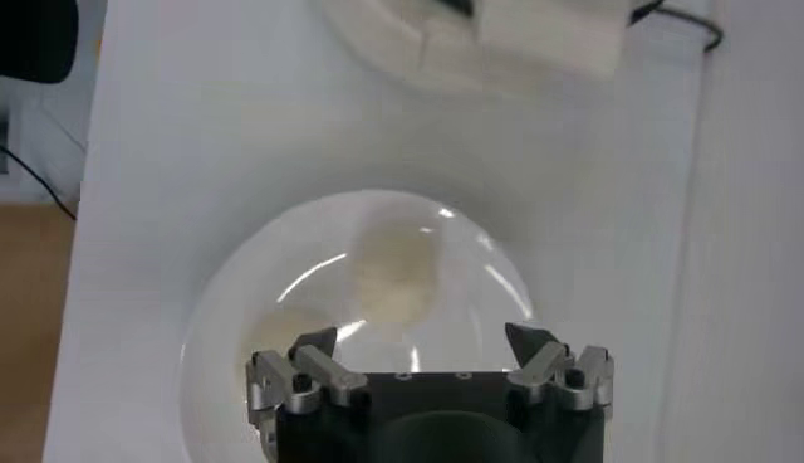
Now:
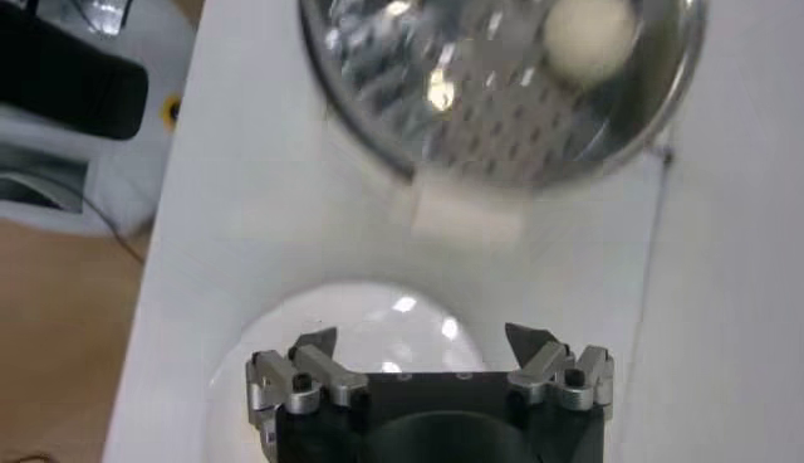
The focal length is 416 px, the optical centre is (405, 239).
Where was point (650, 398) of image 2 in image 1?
[700, 309]
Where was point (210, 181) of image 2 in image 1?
[163, 64]
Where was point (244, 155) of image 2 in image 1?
[205, 29]
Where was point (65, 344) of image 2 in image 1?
[9, 336]
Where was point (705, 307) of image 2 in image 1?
[763, 196]
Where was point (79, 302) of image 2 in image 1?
[21, 287]
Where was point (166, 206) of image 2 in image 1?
[105, 97]
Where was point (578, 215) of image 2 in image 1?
[611, 106]
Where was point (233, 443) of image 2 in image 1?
[223, 398]
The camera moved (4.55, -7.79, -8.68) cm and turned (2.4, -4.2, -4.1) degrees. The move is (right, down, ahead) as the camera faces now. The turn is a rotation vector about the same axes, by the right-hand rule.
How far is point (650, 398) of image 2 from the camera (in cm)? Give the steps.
Match in image 1: (700, 309)
Lens distortion: small
Corrected for the turn = (700, 309) rotated by (-2.4, 4.2, 4.1) degrees = (745, 355)
Shift in x = 745 - 650 = 95 px
Pixels from centre = 745 - 405 = 340 px
Depth = (focal length * move right - pixels from centre * move ahead) / shift = (416 * 4.55 - 340 * (-8.68)) / 95 = (1892.8 - (-2951.2)) / 95 = 4844 / 95 = 51.0 cm
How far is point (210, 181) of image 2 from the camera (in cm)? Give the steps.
Match in image 1: (163, 64)
Lens distortion: small
Corrected for the turn = (163, 64) rotated by (-2.4, 4.2, 4.1) degrees = (217, 75)
Shift in y = 75 - 181 = -106 px
Pixels from centre = 75 - 239 = -164 px
Depth = (focal length * move down - pixels from centre * move ahead) / shift = (416 * (-7.79) - (-164) * (-8.68)) / (-106) = (-3240.64 - 1423.52) / (-106) = -4664.16 / (-106) = 44.0 cm
